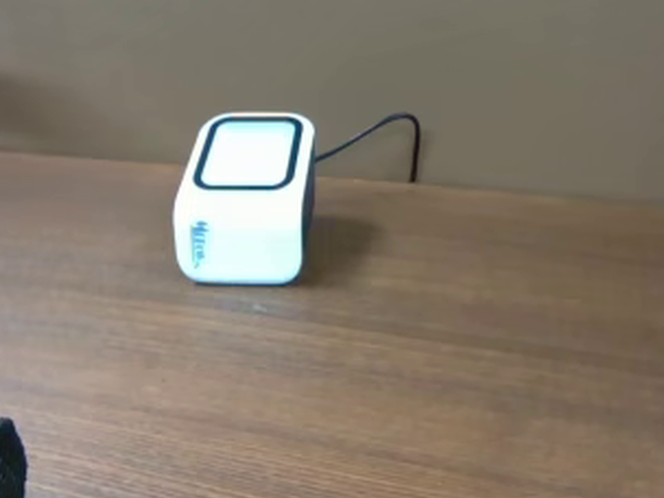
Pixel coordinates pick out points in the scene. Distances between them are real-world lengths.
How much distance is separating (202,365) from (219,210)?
4.37 inches

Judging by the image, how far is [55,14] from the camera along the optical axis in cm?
67.6

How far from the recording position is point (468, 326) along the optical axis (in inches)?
17.60

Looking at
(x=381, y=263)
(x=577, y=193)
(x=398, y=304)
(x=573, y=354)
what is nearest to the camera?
(x=573, y=354)

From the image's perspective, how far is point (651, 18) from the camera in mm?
525

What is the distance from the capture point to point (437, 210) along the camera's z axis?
1.954ft

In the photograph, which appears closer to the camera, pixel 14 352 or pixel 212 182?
pixel 14 352

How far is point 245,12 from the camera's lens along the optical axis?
0.619 m

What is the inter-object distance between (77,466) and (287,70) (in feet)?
1.289

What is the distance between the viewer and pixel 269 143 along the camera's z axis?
52.1 cm

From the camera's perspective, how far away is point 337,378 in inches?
16.07

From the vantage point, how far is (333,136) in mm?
654

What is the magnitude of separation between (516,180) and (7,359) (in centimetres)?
42.3

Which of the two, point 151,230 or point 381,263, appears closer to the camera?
point 381,263

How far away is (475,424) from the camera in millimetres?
371

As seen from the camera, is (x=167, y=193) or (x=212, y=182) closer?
(x=212, y=182)

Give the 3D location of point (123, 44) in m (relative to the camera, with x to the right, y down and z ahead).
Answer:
(-0.198, -0.195, 0.672)

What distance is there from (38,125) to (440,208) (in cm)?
43.7

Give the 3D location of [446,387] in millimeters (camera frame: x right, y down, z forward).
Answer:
(64, 77, 398)

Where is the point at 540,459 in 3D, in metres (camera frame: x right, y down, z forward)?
(0.102, 0.102, 0.347)

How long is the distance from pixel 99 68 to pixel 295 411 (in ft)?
1.487

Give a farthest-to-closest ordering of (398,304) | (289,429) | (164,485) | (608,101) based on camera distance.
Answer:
(608,101) > (398,304) > (289,429) > (164,485)

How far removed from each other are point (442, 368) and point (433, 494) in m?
0.094
